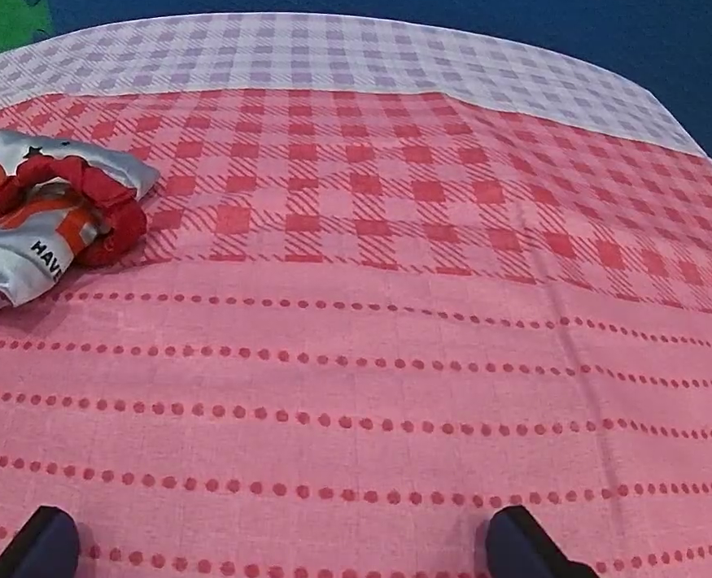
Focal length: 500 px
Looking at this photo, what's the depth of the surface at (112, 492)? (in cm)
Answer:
Around 10.5 cm.
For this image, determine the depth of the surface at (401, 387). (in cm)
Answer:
Maybe 13.8 cm.
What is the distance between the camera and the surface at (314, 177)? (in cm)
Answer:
20.8 cm, roughly.
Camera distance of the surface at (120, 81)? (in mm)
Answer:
Somewhere near 285 mm.
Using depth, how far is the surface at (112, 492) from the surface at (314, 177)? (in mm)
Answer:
That's roughly 148 mm.
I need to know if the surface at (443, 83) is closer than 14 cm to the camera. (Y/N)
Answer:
N.
